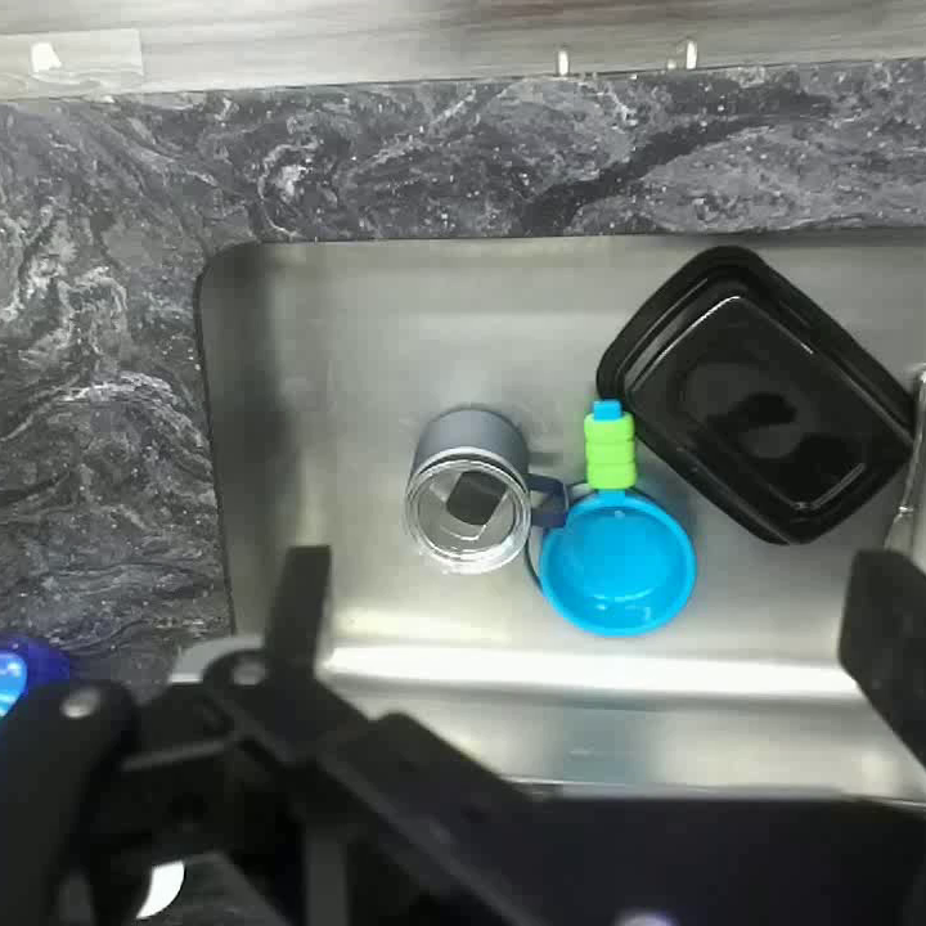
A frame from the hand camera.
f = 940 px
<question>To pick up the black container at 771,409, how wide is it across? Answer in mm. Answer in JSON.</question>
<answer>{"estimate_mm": 147}</answer>
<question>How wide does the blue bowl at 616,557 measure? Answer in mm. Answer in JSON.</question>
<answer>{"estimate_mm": 116}</answer>
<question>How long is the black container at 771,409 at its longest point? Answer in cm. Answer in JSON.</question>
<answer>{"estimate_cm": 21.2}</answer>
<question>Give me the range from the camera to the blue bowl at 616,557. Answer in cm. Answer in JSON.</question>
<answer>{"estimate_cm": 76.4}</answer>
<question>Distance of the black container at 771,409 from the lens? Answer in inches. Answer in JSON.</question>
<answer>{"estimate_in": 26.2}</answer>
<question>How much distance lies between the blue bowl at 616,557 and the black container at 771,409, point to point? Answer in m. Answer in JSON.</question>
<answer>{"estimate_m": 0.175}</answer>
